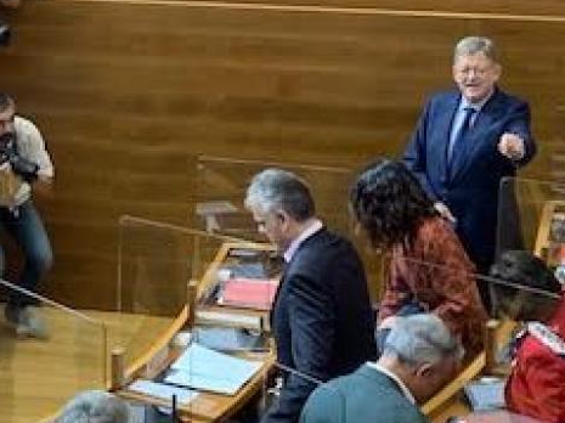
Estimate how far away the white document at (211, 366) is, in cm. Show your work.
Edges: (163, 380), (260, 365)
Physical size ≈ 29.4 cm
Size in pixels = sqrt((260 - 163)^2 + (380 - 365)^2) = 98 px
Focal length ≈ 1980 px
Depth = focal length * physical size / size in pixels = 1980 * 29.4 / 98 = 594.0 cm
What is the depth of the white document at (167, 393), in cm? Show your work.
Edges: (128, 385), (193, 401)
Physical size ≈ 19.2 cm
Size in pixels = sqrt((193 - 128)^2 + (401 - 385)^2) = 67 px
Depth = focal length * physical size / size in pixels = 1980 * 19.2 / 67 = 567.4 cm
